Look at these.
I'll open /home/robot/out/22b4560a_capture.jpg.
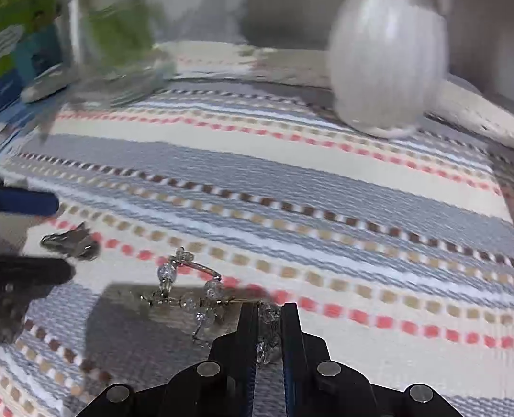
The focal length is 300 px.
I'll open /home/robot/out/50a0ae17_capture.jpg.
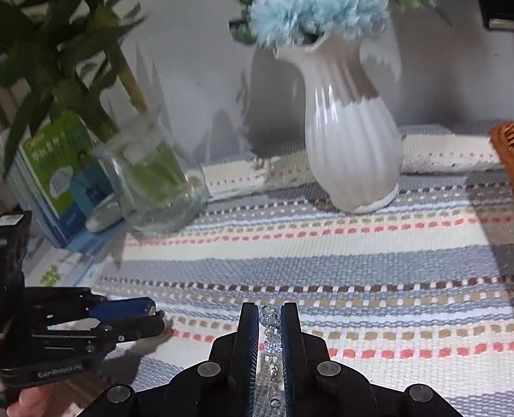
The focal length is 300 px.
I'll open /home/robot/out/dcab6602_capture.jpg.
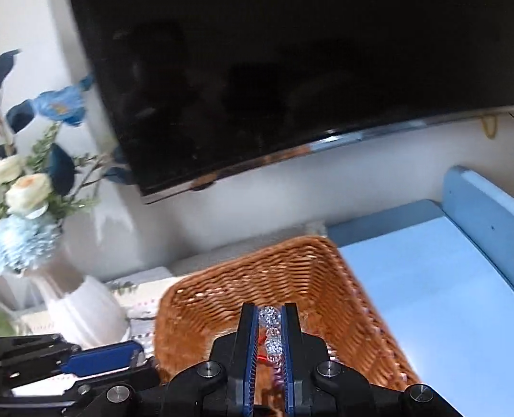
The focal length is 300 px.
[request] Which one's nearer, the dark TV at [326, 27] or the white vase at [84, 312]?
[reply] The dark TV.
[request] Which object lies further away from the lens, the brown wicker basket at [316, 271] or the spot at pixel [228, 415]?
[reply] The brown wicker basket at [316, 271].
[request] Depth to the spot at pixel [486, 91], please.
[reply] 23.0 cm.
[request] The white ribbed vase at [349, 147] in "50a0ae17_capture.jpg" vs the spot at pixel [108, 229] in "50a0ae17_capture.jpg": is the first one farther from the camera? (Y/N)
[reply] N.
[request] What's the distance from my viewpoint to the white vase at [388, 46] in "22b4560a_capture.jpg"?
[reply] 15.7 cm.
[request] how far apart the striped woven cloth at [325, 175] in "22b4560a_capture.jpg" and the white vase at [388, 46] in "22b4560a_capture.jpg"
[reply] 9.8 cm.
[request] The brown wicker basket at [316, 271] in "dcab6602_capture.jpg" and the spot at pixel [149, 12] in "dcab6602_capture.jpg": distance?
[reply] 30.3 cm.
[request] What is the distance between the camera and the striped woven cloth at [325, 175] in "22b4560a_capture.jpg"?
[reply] 18.7 cm.
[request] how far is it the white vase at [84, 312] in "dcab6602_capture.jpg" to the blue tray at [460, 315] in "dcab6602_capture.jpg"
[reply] 41.5 cm.
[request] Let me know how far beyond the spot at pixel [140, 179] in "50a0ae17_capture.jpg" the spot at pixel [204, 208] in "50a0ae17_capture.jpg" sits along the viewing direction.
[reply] 5.7 cm.
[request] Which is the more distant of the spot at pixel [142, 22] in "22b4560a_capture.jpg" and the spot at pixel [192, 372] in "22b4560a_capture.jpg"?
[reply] The spot at pixel [142, 22] in "22b4560a_capture.jpg".
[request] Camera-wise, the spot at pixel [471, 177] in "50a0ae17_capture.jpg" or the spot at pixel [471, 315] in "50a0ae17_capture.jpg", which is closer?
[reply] The spot at pixel [471, 315] in "50a0ae17_capture.jpg".
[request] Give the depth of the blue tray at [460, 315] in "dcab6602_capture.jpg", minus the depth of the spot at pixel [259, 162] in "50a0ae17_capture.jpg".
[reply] -18.8 cm.
